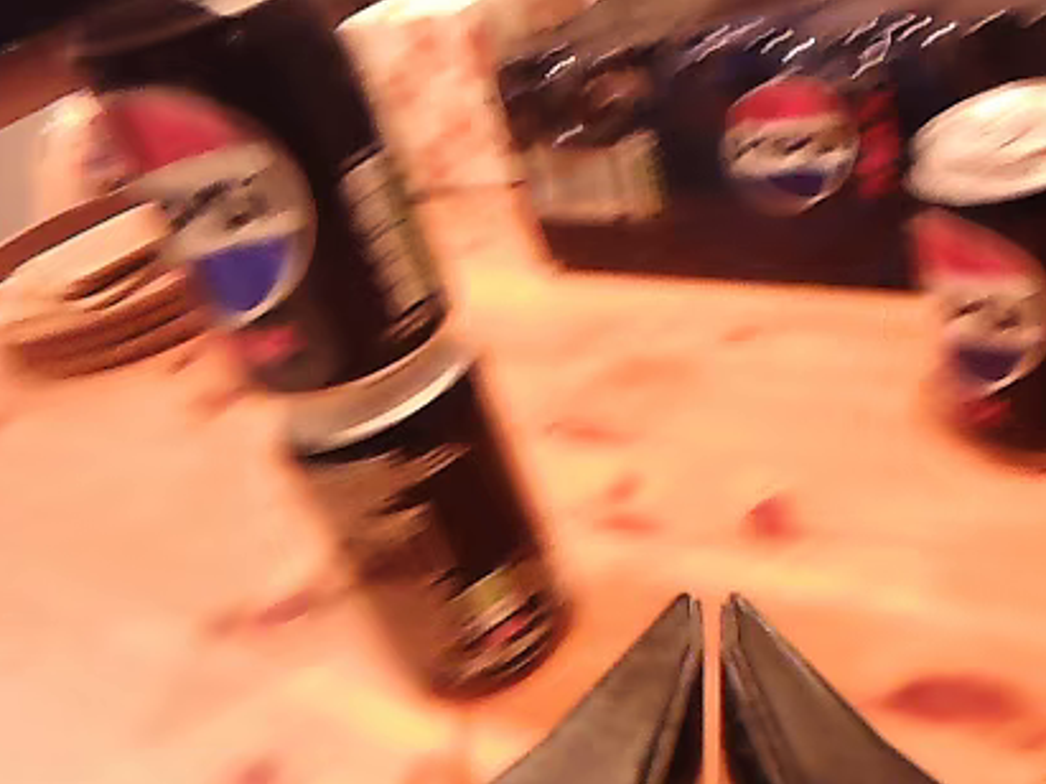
Question: check: width of the bottom can near (405, 464) < 0.11 meters?
Answer: Yes.

